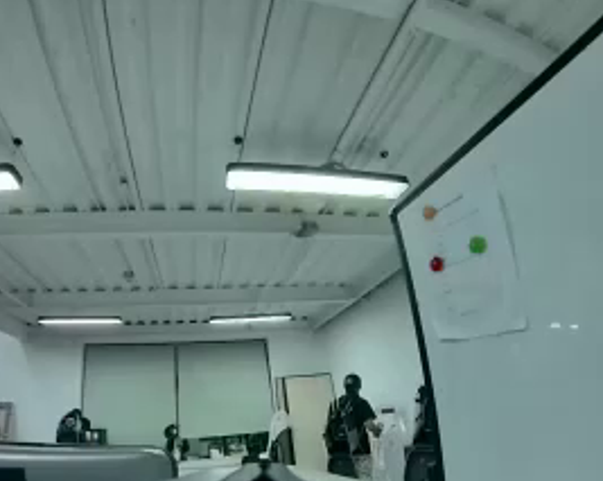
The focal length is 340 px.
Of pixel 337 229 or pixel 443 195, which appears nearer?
pixel 443 195

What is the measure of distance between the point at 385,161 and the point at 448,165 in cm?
195.2

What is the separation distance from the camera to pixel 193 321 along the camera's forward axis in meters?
4.601

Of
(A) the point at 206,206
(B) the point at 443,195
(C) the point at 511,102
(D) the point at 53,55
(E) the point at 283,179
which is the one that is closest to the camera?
(C) the point at 511,102

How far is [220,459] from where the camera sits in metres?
4.005

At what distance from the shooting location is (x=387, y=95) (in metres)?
2.006

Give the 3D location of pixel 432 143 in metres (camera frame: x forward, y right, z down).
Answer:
(2.410, 0.938, -0.713)

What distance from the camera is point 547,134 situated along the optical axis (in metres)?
0.476

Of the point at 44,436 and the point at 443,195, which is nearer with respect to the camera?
the point at 443,195

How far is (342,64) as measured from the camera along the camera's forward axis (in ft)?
5.865

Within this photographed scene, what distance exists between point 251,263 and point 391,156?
1.976m

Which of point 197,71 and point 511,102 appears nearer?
point 511,102

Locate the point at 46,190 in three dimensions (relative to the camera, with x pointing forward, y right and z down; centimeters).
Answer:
(222.3, -191.4, -44.4)

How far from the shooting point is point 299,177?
6.740ft

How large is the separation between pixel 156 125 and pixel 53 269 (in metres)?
2.525

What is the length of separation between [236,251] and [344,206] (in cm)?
123.2

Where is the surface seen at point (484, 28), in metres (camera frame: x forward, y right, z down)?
(1.470, 0.876, -1.044)

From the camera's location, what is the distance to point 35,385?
385.1 cm

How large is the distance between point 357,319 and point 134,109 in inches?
150.88

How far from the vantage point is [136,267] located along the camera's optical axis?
3.535 meters

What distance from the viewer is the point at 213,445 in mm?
4068

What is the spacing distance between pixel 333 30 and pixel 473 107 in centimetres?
109.1

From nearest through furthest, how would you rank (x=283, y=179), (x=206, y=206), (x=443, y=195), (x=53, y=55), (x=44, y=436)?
1. (x=443, y=195)
2. (x=53, y=55)
3. (x=283, y=179)
4. (x=206, y=206)
5. (x=44, y=436)
